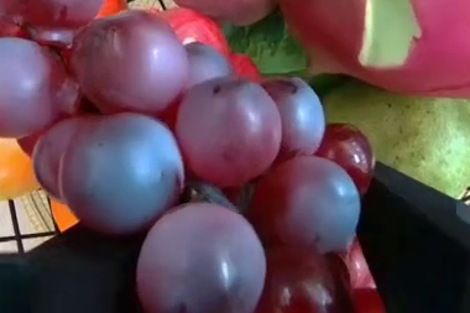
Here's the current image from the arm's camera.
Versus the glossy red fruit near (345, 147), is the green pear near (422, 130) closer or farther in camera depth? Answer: Farther.
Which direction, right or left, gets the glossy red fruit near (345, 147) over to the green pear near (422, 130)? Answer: Right.
